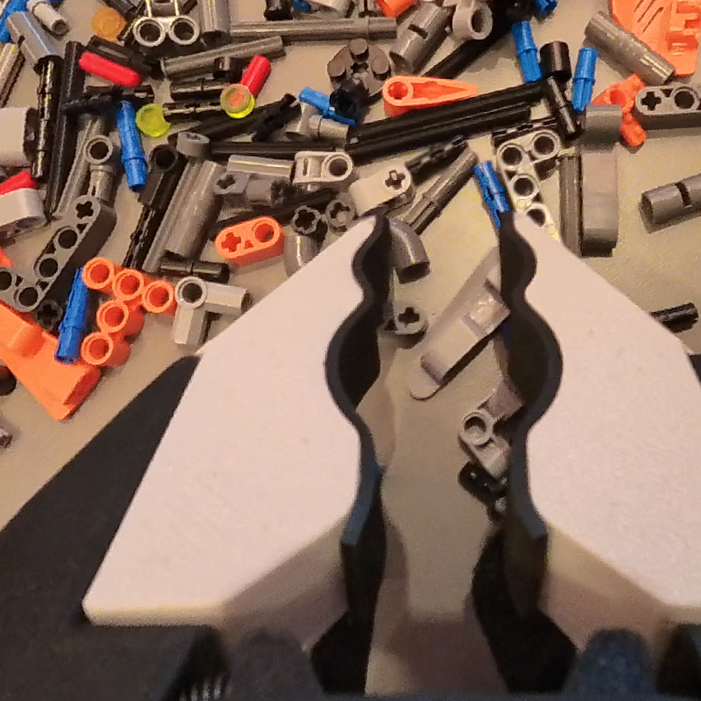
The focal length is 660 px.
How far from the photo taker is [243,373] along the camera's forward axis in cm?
9.4

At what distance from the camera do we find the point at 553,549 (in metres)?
0.068

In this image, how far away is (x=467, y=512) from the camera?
0.490 ft

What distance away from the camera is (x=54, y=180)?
0.575ft

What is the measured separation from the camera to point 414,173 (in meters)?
0.157

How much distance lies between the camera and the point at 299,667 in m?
0.061

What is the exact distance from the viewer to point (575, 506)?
71mm
